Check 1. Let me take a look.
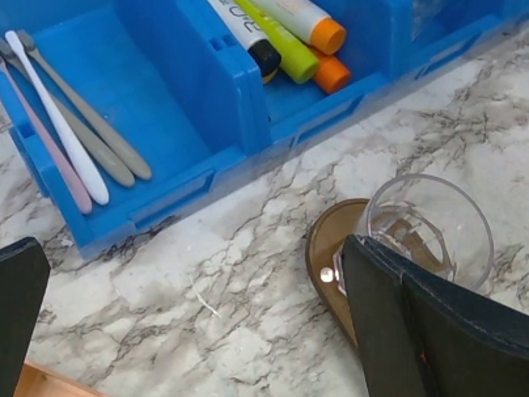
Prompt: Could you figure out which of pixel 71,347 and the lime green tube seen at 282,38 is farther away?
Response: the lime green tube seen at 282,38

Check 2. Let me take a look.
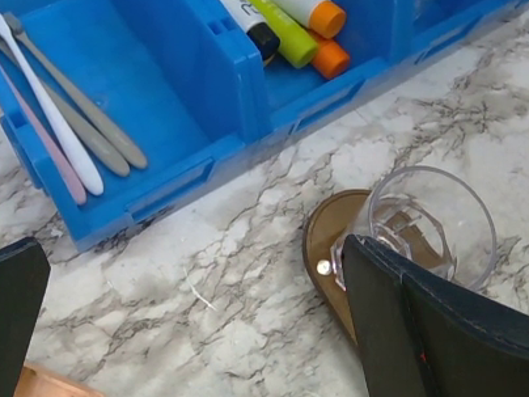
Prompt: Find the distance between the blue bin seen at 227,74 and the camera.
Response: ~34.6 cm

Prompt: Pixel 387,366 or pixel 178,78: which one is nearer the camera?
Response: pixel 387,366

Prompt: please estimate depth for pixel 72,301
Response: ~36.4 cm

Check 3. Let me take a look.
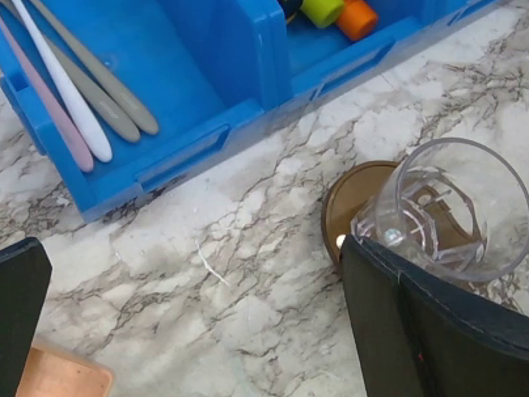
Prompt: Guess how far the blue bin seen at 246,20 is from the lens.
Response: ~30.8 cm

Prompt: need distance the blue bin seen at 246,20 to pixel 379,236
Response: ~15.5 cm

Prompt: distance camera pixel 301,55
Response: ~43.4 cm

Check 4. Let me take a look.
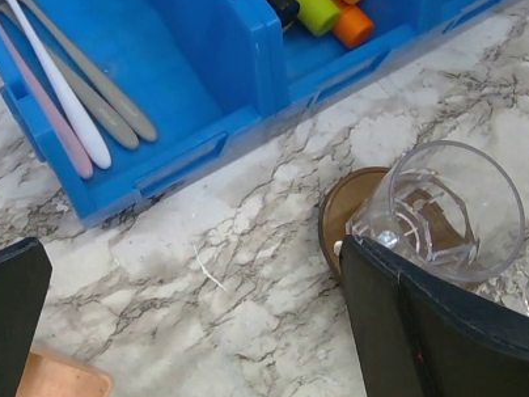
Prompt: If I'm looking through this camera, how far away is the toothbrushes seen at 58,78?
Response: ~37.4 cm

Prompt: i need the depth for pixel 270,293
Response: ~38.1 cm

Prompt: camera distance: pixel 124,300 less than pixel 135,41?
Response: yes

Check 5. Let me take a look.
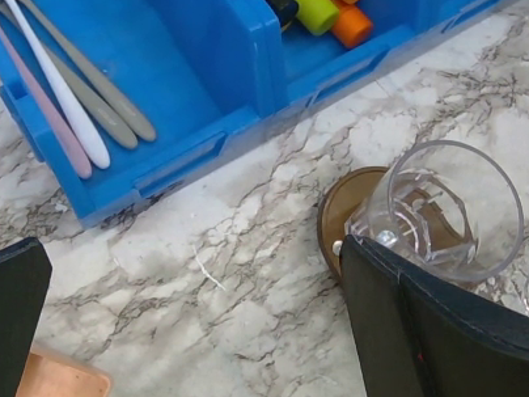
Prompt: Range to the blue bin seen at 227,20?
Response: ~32.4 cm

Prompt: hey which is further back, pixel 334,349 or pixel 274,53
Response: pixel 334,349

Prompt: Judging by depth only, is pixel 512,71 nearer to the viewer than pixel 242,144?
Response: no

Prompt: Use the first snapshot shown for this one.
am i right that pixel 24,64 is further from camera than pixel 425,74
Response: no

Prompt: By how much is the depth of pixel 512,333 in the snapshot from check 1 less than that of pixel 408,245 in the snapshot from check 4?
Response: 23.4 cm

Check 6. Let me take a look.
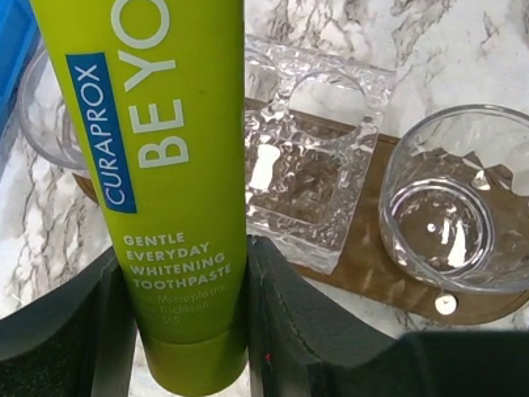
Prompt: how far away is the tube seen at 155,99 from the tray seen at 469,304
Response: ~26.8 cm

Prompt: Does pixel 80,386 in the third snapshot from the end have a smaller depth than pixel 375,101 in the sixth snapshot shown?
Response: no

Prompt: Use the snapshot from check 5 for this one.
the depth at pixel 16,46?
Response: ~38.4 cm

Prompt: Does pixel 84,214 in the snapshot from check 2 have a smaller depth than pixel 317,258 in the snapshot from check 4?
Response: yes

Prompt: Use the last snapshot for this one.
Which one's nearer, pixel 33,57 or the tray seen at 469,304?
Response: the tray seen at 469,304

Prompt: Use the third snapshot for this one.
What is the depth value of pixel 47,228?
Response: ~35.2 cm

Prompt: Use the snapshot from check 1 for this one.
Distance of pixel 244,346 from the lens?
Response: ~39.2 cm

